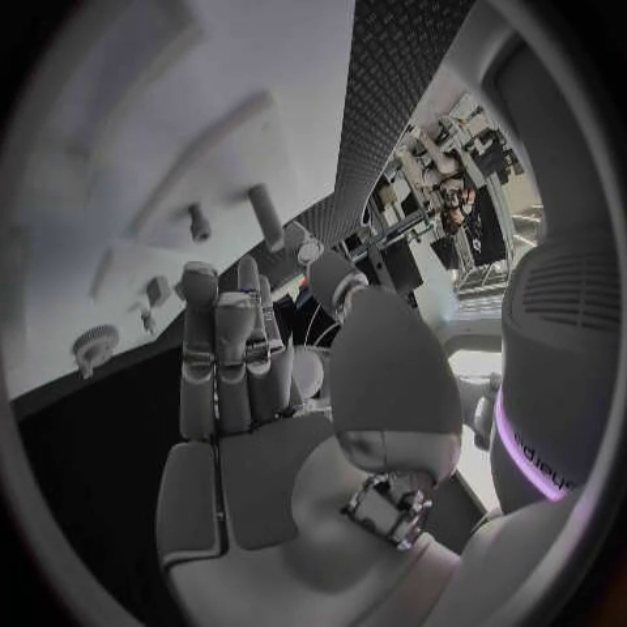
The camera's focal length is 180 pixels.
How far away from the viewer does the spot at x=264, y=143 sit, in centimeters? 9.0
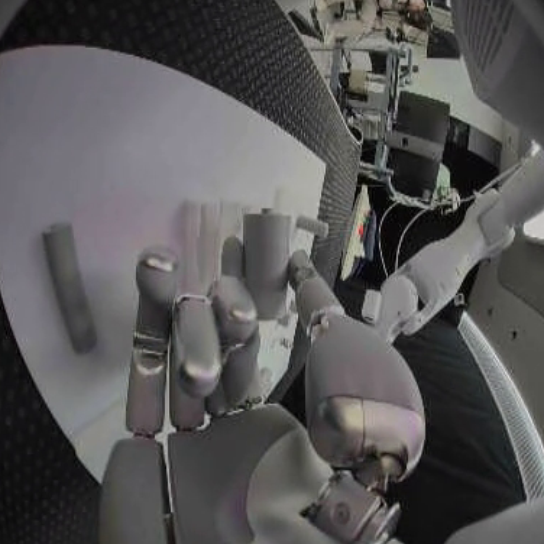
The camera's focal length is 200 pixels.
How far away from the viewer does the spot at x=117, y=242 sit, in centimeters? 8.5
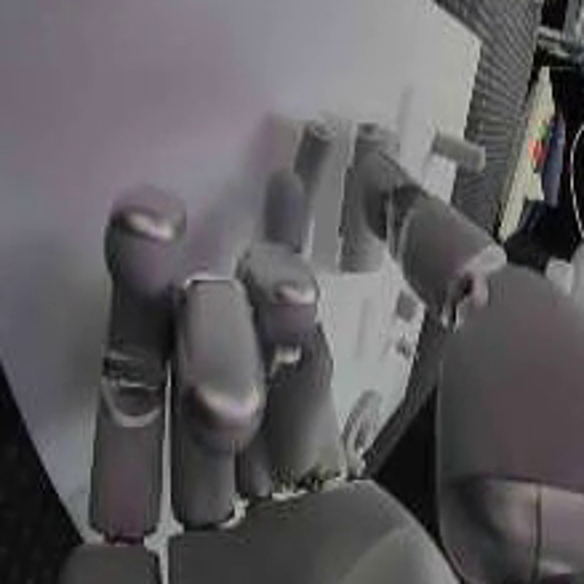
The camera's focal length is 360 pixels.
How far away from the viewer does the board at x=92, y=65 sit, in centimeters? 8.6
